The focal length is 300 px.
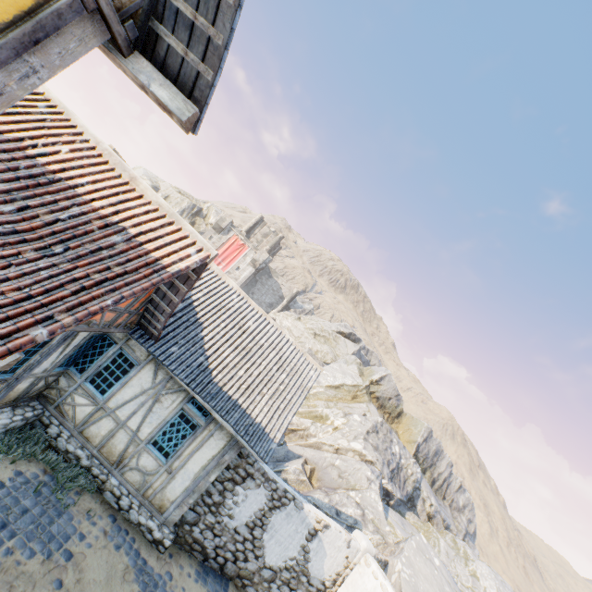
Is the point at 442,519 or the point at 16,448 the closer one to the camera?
the point at 16,448

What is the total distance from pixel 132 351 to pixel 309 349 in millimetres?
29188

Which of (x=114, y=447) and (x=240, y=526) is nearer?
(x=114, y=447)

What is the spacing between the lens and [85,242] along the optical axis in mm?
5133

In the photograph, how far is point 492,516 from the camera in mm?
57531

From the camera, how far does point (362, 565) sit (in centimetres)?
988

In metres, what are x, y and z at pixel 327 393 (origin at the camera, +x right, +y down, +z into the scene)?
(3.22, 9.83, 29.83)

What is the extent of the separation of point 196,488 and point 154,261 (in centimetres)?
653

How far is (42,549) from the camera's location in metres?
5.66

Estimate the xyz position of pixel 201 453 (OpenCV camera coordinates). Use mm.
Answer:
(-2643, 4396, 8250)

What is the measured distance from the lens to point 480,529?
166 feet

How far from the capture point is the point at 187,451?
8219 mm

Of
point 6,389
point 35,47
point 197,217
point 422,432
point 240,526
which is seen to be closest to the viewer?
point 35,47

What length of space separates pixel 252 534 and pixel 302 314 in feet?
122

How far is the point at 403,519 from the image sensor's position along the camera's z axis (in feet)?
64.7

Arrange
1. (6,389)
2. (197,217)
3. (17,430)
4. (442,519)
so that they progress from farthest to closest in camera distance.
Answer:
(197,217) > (442,519) > (17,430) > (6,389)

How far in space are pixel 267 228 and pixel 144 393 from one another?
143 ft

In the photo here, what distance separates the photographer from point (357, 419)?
22.3 m

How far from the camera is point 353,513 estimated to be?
14062 mm

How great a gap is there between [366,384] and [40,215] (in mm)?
30090

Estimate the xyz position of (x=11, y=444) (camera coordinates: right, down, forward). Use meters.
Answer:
(-6.46, 3.37, 6.72)

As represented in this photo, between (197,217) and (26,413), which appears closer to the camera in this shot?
(26,413)

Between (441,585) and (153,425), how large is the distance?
12.6 metres
